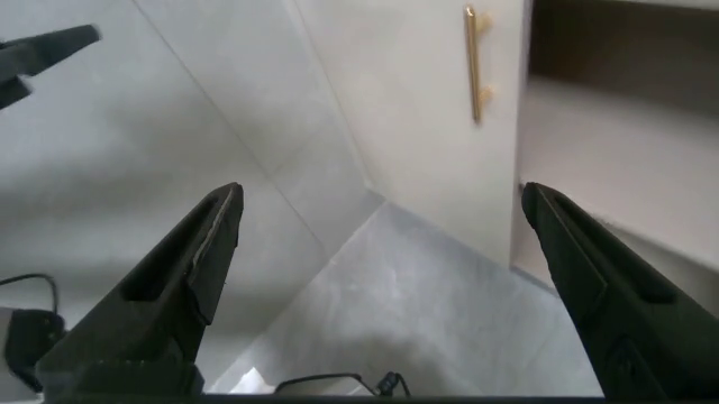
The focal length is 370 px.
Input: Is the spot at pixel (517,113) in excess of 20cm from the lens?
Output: yes
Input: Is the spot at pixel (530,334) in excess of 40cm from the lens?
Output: yes
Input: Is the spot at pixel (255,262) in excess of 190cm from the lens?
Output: no
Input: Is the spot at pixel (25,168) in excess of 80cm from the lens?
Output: no
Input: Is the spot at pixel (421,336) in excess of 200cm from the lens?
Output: no
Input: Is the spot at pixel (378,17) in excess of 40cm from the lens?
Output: yes
